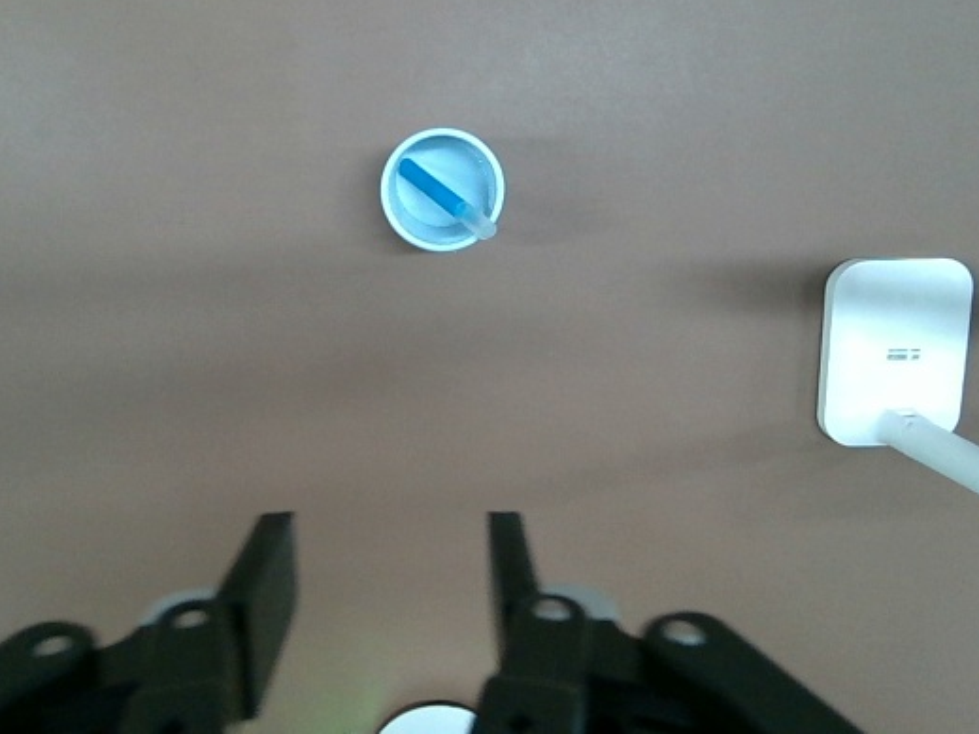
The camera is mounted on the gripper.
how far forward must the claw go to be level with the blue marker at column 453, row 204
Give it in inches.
17.3
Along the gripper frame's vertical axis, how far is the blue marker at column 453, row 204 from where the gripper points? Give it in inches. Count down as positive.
-2.9
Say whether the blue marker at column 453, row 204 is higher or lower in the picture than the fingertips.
higher
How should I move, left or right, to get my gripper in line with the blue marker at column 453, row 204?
right
